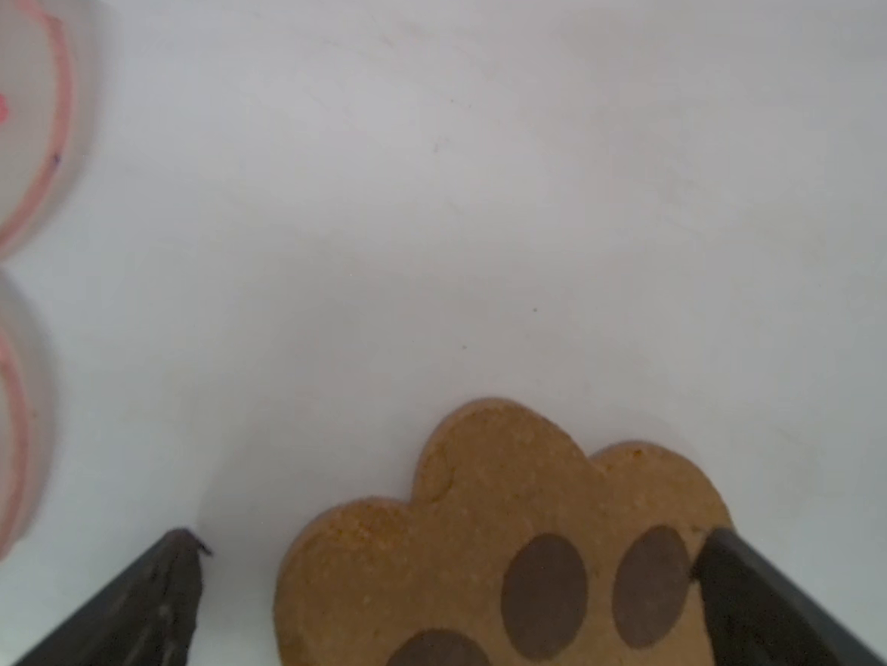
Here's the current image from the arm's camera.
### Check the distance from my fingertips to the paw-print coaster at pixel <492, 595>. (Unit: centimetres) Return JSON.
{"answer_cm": 2.2}

